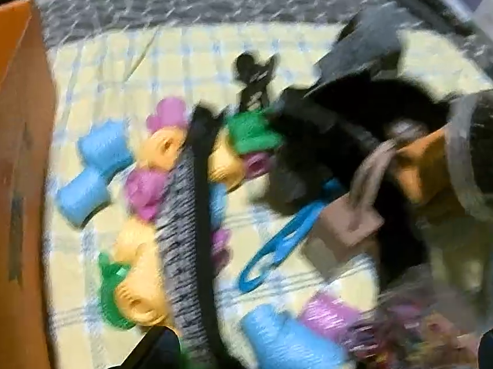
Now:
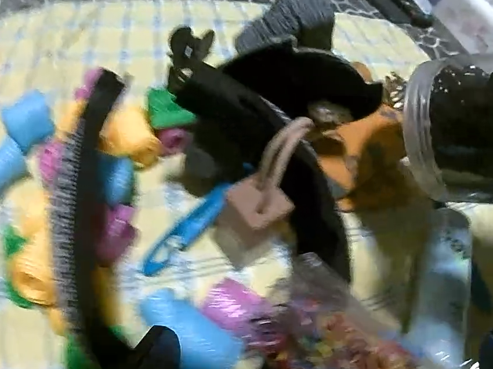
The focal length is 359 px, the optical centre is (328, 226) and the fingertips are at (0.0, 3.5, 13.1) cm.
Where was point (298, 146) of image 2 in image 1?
[388, 167]
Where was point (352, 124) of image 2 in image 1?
[421, 140]
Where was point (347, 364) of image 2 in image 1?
[442, 358]
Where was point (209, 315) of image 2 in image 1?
[309, 326]
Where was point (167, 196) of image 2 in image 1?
[254, 217]
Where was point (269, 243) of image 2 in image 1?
[357, 257]
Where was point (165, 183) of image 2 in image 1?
[250, 205]
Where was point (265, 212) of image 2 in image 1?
[357, 229]
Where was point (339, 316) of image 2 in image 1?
[439, 318]
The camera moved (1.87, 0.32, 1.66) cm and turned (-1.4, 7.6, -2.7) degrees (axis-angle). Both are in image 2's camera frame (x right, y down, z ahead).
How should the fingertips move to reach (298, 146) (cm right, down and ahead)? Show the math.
Same point in image 1: (388, 167)
Lens distortion: small
Without the rotation = (388, 167) rotated by (1.4, -7.6, 2.7) degrees = (343, 161)
Disparity in x = 343 - 298 = 45 px
Pixels from centre = 343 - 328 = 15 px
Depth = (focal length × move right - pixels from centre × move ahead) / disparity = (359 × 1.87 - 15 × 1.66) / 45 = (671.33 - 24.9) / 45 = 646.43 / 45 = 14.4 cm
Right of the camera = (x - centre x) × depth / focal length = (298 - 328) × 14.4 / 359 = -1.2 cm
Down from the camera = (y - centre y) × depth / focal length = (146 - 226) × 14.4 / 359 = -3.2 cm
From the fingertips = (right, down, depth) - fingertips = (-1.2, -3.2, 14.4) - (0.0, 3.5, 13.1) = (-1.2, -6.7, 1.3) cm
Is that point where the fingertips would close? no
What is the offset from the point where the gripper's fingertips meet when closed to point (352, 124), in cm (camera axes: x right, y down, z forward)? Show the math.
Same point in image 1: (421, 140)
Lens distortion: too large to triangulate
Depth ≈ 22.4 cm
Right of the camera ≈ 1.5 cm
Down from the camera ≈ -6.6 cm
From the fingertips = (right, down, depth) - fingertips = (1.5, -6.6, 22.4) - (0.0, 3.5, 13.1) = (1.5, -10.1, 9.3) cm
Is that point where the fingertips would close? no
